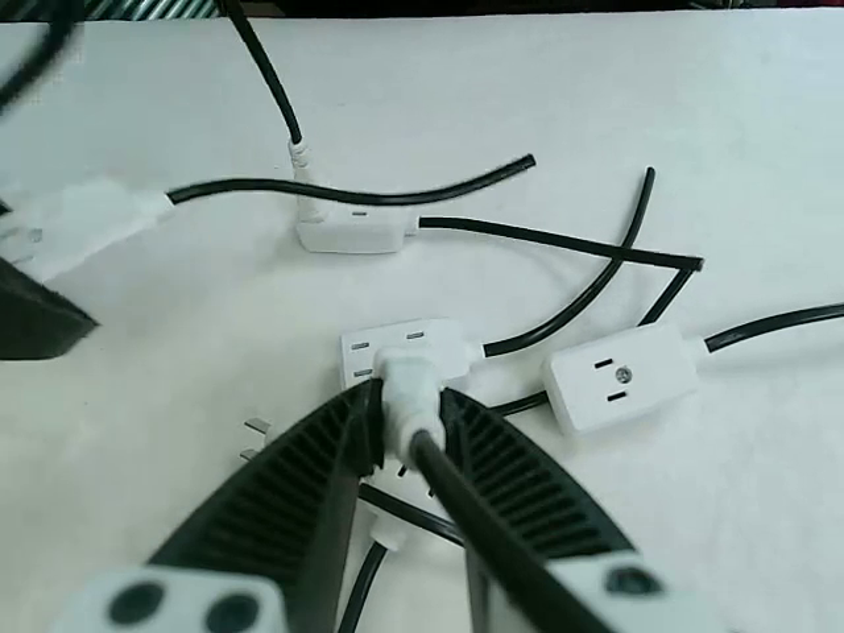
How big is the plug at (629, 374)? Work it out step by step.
Physical size ≈ 5.3 cm
Edge pixels: (550, 399), (694, 355)
Apparent size = √((694 − 550)² + (399 − 355)²) = 151 px
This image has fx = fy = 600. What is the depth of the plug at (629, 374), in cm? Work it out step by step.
Distance = focal length × physical size / apparent size = 600 × 5.3 / 151 = 21.1 cm
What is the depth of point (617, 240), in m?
0.263
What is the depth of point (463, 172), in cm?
29.9
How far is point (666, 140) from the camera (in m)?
0.286
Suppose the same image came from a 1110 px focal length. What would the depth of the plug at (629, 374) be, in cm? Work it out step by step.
Distance = focal length × physical size / apparent size = 1110 × 5.3 / 151 = 39.0 cm
